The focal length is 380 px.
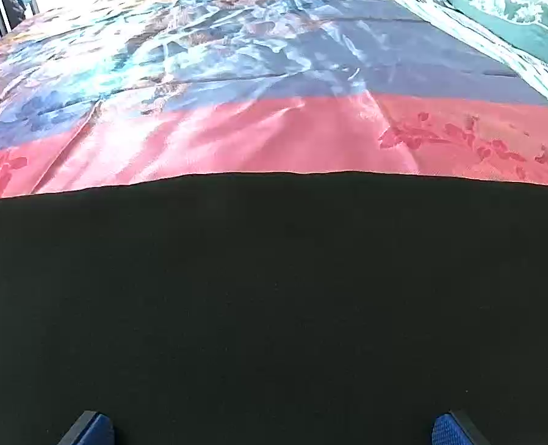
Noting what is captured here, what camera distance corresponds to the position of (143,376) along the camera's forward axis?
105mm

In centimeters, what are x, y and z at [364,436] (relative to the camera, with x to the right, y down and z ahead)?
(2.6, 5.9, 9.0)

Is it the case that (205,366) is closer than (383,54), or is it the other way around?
(205,366)

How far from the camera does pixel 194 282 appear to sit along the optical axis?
12.9cm

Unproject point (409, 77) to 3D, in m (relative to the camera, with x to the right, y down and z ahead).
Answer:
(0.117, -0.134, 0.301)

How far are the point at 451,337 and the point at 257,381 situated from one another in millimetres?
66

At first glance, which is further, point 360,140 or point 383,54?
point 383,54

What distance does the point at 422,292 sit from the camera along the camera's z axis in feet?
0.406

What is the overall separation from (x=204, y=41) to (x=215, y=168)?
296mm

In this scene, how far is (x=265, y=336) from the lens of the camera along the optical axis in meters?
0.114

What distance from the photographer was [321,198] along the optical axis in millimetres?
156

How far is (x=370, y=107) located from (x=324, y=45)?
17.1 centimetres

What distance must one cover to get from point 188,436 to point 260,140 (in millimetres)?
163

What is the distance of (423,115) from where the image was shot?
0.789 ft

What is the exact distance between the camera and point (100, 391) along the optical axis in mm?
101

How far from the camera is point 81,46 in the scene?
1.663 feet

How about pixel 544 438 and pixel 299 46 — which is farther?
pixel 299 46

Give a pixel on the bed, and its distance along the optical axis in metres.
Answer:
(243, 129), 0.225 metres
